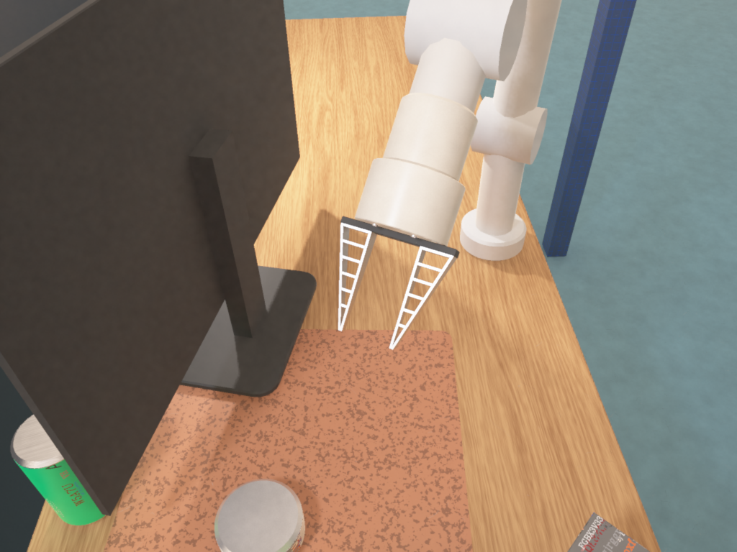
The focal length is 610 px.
Input: How far is the can at pixel column 260, row 519 from me, looking through this camera?
Output: 22.9 inches.
Input: Compute the depth of the monitor at pixel column 143, row 219 in camera coordinates.
Output: 21.2 inches.
Input: Tell me the distance between the camera and the spot at pixel column 342, row 6.
Output: 165.4 inches.
Input: Looking at this photo, what's the depth of the spot at pixel column 163, row 274?
Output: 23.0 inches.
